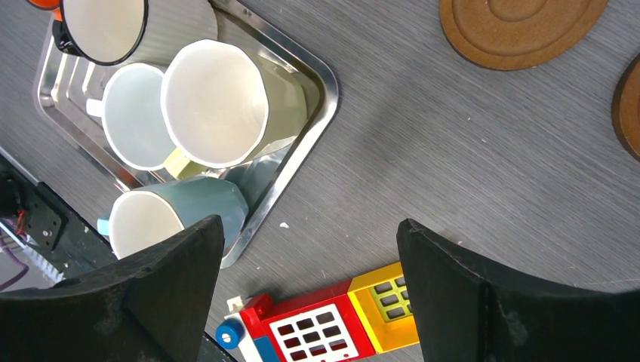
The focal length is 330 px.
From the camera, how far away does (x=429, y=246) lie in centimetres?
10.7

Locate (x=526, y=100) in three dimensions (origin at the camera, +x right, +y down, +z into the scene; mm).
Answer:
(164, -66, 252)

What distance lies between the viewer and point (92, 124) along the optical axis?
405 mm

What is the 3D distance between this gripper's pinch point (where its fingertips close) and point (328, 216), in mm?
178

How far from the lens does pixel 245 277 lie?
376 millimetres

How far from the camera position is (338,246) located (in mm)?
329

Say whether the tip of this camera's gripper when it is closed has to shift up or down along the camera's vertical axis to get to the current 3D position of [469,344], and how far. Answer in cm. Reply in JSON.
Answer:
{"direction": "down", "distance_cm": 2.1}

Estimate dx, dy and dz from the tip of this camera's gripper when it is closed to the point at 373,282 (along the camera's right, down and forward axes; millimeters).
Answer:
(54, 69, 143)

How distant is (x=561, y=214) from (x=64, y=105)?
55.8 centimetres

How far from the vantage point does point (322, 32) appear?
0.293 metres

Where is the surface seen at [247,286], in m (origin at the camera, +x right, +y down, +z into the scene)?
(-0.079, 0.117, 0.377)

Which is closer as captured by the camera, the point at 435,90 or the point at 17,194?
the point at 435,90

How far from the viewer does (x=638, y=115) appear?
225mm

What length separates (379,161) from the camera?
0.981ft

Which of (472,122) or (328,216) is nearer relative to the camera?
(472,122)

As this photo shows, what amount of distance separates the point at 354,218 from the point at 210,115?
16.1 cm

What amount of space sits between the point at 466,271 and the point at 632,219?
0.846 feet

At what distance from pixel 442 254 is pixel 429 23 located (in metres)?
0.232

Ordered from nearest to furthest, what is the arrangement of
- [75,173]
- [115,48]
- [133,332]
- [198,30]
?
[133,332] < [115,48] < [198,30] < [75,173]

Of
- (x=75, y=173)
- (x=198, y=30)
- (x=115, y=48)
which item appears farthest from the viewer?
(x=75, y=173)

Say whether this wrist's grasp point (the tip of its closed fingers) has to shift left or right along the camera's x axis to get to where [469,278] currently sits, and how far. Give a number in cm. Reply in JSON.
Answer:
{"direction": "right", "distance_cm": 4.1}

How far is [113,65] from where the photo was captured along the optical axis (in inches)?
10.06

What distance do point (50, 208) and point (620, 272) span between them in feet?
2.101

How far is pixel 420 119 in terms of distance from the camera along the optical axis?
281mm

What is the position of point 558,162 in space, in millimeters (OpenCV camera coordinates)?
(190, -18, 253)

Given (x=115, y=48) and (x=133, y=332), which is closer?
(x=133, y=332)

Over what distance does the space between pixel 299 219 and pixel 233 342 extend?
0.137 m
